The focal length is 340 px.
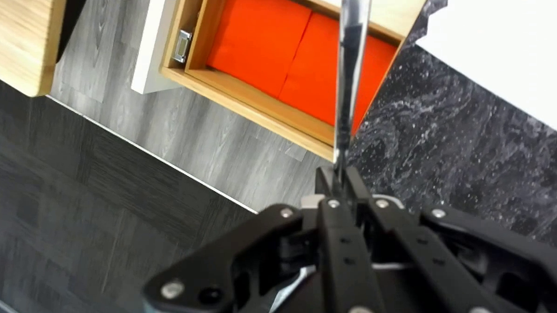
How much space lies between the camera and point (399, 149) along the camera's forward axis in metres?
0.334

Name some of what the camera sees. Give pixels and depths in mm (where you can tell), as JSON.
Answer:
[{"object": "fork", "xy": [349, 68]}, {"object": "open drawer", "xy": [257, 116], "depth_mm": 451}]

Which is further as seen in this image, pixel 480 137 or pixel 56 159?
pixel 56 159

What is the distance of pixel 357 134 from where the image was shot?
34.2 cm

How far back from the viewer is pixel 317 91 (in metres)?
0.483

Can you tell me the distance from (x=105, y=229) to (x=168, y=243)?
0.398 metres

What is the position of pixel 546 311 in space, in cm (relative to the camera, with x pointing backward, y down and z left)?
(-9.1, 4.1, -7.1)

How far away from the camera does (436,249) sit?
0.309 ft

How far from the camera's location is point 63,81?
5.429 feet

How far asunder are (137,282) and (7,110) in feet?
3.776

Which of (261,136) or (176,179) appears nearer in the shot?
(261,136)

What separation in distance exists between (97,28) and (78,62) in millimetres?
206

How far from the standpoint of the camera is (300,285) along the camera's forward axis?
90 mm

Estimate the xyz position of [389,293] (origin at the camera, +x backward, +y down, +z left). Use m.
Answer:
(-0.086, 0.035, -0.028)

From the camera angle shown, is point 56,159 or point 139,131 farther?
point 56,159

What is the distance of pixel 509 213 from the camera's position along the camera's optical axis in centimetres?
31.8

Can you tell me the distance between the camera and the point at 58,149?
1.774 meters

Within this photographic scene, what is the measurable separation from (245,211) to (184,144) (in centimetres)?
40.3
